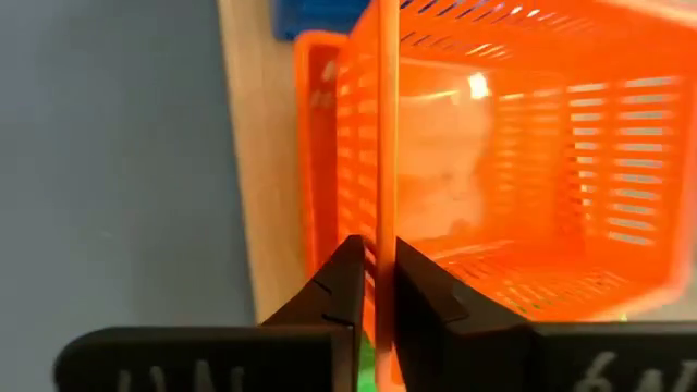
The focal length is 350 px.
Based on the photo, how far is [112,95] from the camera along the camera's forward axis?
201 millimetres

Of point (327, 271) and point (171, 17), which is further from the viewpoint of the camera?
point (171, 17)

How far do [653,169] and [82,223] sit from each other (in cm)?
30.4

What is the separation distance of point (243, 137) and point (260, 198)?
1.28 inches

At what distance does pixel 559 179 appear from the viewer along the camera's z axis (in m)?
0.215

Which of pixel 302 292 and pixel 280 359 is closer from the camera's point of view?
pixel 280 359

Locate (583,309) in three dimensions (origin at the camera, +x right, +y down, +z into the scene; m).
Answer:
(0.109, 0.054, 0.160)

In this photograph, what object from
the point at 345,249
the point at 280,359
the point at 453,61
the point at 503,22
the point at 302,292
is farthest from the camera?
the point at 453,61

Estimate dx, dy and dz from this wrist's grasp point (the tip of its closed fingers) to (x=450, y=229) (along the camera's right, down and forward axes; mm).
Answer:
(50, 3, 97)

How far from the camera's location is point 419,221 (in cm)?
19.8

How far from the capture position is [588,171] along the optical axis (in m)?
0.207

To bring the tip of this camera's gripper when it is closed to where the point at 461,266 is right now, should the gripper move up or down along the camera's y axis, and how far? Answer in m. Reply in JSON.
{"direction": "down", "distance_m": 0.022}

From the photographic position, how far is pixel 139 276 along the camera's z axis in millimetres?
194

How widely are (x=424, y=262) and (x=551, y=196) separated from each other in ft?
0.569

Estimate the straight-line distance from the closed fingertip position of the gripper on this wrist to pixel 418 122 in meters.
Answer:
0.100

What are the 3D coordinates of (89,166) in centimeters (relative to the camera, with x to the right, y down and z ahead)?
(-14.1, -1.5, 19.2)

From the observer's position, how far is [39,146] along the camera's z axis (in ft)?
0.608

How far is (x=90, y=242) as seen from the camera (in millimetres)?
188

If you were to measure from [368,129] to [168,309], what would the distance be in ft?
0.544

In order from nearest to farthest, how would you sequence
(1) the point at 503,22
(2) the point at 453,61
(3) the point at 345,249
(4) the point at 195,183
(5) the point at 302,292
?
(5) the point at 302,292 → (3) the point at 345,249 → (1) the point at 503,22 → (2) the point at 453,61 → (4) the point at 195,183

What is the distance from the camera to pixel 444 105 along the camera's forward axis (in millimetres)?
192

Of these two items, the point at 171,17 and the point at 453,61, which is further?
the point at 171,17

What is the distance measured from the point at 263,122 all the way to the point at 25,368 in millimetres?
167

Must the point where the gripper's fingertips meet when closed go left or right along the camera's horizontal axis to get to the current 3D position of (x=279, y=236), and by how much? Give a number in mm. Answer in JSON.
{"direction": "left", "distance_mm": 45}

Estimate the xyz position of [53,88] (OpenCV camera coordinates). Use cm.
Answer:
(-16.0, -5.7, 19.1)

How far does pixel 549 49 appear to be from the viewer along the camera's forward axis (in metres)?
0.179

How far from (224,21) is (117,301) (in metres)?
0.160
